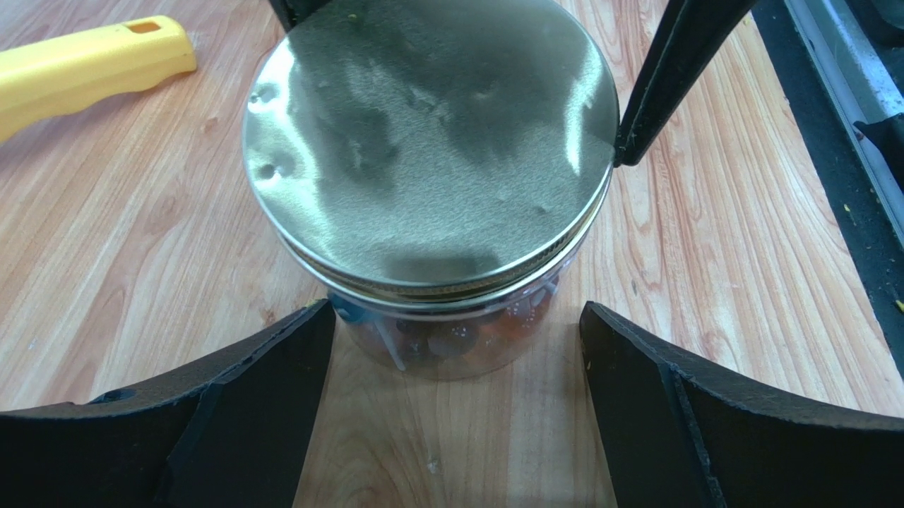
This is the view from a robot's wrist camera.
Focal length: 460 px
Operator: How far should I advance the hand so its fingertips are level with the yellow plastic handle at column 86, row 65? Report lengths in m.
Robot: 0.098 meters
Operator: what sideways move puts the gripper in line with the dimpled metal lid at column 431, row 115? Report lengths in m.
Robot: Left by 0.005 meters
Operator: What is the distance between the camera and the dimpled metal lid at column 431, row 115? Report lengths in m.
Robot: 0.097 meters
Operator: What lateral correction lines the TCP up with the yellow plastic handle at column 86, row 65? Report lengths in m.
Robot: Left by 0.153 meters
